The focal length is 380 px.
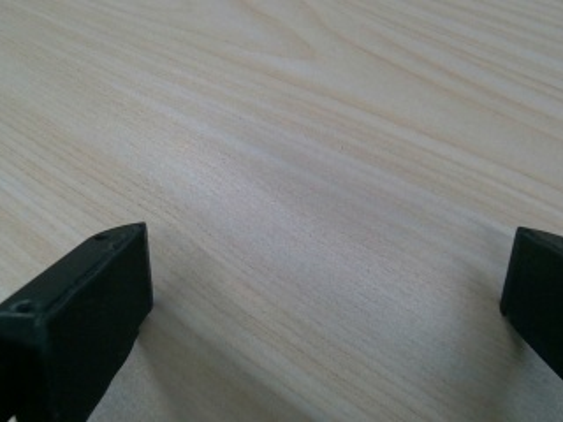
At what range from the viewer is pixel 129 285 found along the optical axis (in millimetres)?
72

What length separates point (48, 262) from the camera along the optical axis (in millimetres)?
106

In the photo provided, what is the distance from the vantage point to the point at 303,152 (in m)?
0.122

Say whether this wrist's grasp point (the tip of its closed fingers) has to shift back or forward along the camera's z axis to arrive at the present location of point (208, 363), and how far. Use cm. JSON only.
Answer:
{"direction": "back", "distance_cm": 1.8}

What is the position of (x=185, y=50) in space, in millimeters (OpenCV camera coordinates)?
(-36, -61, 144)

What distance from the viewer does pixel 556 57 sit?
140 mm

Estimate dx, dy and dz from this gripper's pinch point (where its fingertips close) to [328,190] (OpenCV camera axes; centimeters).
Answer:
(0.3, -1.3, 0.3)

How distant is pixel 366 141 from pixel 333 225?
33 mm

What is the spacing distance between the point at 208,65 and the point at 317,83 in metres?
0.041

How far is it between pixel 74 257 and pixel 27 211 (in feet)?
0.211

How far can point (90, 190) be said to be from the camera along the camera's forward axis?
0.116 meters

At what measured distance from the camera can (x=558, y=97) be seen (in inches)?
5.15

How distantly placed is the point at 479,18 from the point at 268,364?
0.152 m

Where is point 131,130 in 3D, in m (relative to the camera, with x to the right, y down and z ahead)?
(-0.050, -0.026, 0.127)

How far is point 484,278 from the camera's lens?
102mm

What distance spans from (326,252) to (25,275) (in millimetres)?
82

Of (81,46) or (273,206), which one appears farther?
(81,46)

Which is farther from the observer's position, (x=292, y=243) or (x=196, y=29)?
(x=196, y=29)

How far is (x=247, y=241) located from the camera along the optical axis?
10.8 centimetres

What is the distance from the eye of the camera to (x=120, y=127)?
12.8 cm

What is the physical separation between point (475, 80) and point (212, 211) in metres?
0.104

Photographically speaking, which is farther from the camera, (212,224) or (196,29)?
(196,29)

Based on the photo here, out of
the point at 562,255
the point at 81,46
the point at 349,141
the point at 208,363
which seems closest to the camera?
the point at 562,255

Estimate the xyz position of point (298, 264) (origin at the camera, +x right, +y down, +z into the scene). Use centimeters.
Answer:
(0.5, 1.5, 10.5)

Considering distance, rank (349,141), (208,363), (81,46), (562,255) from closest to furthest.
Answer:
(562,255)
(208,363)
(349,141)
(81,46)

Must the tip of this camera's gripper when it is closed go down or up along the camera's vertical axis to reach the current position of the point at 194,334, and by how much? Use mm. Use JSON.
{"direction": "down", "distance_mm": 25}

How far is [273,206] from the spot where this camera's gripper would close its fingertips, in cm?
1.5
